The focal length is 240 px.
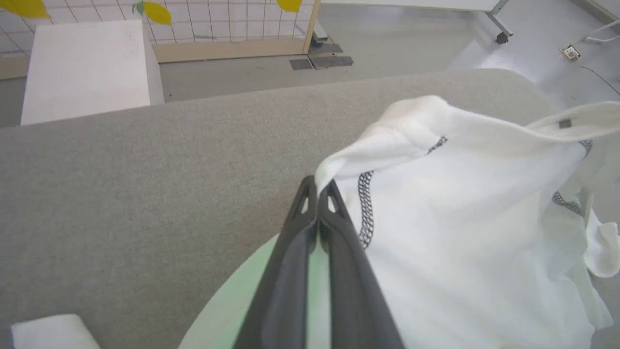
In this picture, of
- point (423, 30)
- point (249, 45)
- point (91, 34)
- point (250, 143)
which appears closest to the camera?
point (250, 143)

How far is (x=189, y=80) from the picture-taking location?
701 millimetres

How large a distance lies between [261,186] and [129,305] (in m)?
0.128

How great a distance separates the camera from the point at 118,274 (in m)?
0.165

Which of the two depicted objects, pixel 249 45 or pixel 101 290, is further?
pixel 249 45

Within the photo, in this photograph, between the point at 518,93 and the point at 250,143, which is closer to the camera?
the point at 250,143

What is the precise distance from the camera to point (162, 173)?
207 mm

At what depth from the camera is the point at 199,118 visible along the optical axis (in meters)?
0.246

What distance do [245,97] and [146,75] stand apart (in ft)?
1.203

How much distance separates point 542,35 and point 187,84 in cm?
221.1

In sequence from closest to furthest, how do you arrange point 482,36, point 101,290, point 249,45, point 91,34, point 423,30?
point 101,290 → point 91,34 → point 249,45 → point 423,30 → point 482,36

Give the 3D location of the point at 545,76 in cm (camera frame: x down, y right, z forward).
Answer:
(-50.6, 135.3, 128.4)

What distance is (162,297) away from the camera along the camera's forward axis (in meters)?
0.165

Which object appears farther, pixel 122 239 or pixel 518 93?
pixel 518 93

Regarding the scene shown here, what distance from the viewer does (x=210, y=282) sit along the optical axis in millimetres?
175

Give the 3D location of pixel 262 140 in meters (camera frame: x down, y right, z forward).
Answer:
(-0.026, -0.047, 0.246)

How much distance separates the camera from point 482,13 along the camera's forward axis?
4.612ft

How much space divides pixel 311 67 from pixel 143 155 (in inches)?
28.46

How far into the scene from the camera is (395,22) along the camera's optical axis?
43.58 inches

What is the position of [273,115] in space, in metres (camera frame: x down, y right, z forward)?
(-0.056, -0.039, 0.267)

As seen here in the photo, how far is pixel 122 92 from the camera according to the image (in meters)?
0.468

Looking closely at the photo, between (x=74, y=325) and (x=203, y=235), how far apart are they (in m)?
0.093

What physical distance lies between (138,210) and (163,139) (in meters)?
0.071
